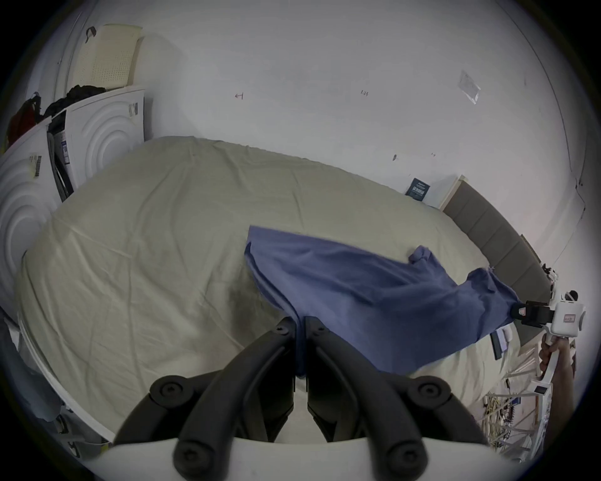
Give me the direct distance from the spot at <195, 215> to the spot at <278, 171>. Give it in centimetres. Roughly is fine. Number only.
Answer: 40
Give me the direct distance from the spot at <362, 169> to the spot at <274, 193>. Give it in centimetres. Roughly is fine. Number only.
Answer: 74
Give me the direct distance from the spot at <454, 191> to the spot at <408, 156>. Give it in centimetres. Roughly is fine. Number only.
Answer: 50
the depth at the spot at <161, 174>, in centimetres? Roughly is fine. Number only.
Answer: 44
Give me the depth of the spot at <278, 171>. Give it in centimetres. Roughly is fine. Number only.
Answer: 66
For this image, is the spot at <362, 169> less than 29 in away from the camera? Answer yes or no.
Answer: no
